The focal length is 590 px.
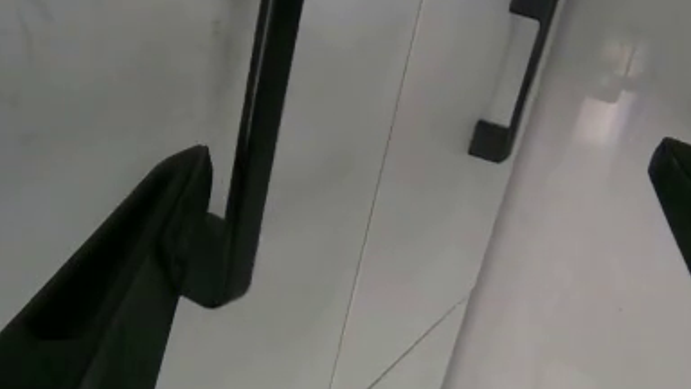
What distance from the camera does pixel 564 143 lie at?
516 millimetres

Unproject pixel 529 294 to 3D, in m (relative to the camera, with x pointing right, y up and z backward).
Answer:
(0.179, -0.097, -0.556)

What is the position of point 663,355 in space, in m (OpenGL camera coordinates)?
(0.279, -0.142, -0.491)

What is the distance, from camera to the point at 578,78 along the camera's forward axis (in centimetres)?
49.9

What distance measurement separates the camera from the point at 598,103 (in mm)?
492

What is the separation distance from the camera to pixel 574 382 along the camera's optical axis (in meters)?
0.543

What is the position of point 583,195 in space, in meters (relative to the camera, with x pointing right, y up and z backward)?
(0.214, -0.001, -0.510)

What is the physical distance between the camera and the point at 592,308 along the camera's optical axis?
520mm

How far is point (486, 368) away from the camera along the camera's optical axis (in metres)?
0.598

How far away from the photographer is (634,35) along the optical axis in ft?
1.531

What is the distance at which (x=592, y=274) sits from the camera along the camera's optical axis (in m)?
0.515

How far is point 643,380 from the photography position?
0.506 m
